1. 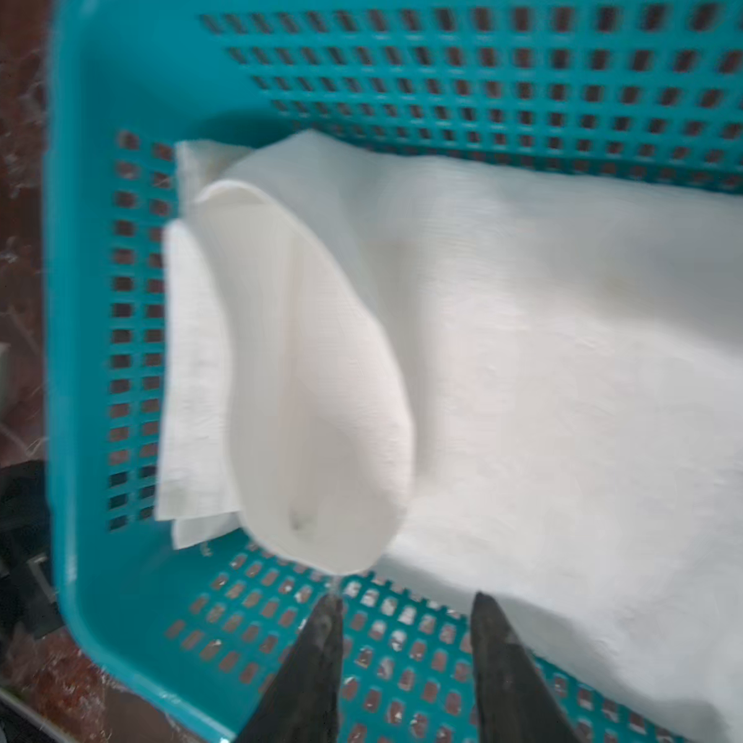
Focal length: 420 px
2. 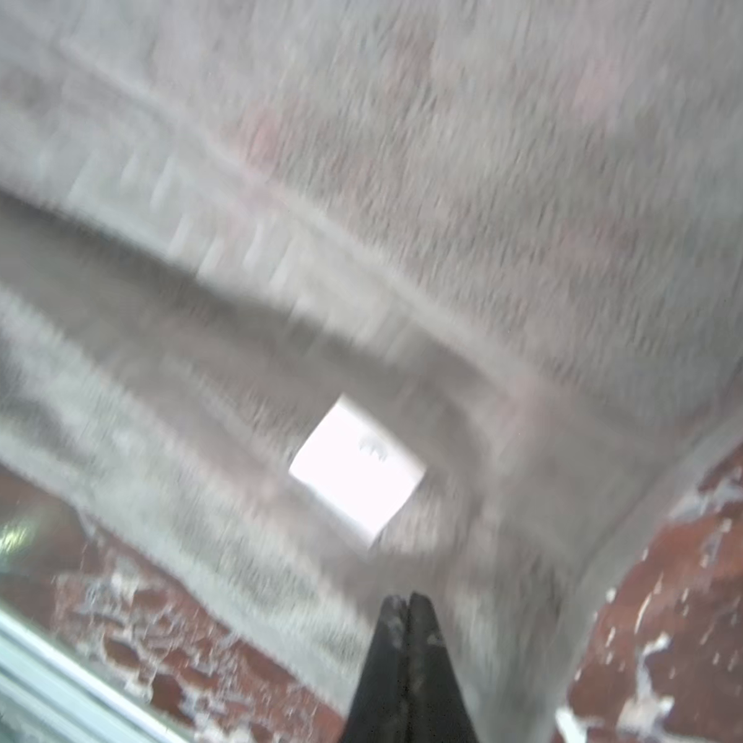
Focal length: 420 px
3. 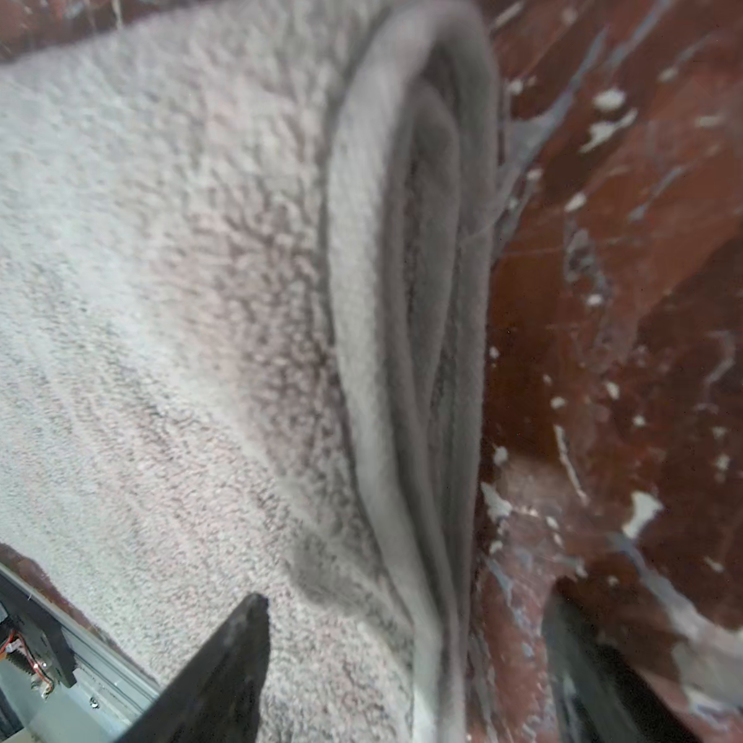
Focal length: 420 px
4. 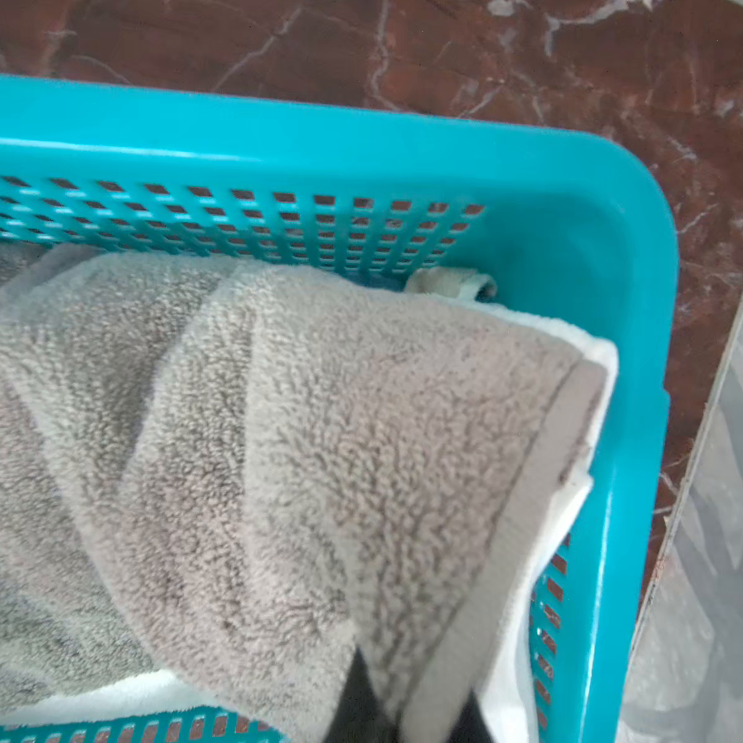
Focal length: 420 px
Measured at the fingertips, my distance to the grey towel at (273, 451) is 4.5 cm.
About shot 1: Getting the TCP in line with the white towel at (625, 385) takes 8.3 cm to the right and 1.5 cm up.
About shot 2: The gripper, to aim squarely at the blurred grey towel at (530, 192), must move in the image up.
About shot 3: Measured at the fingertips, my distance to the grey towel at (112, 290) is 8.9 cm.
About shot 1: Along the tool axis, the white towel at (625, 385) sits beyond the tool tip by 7.2 cm.
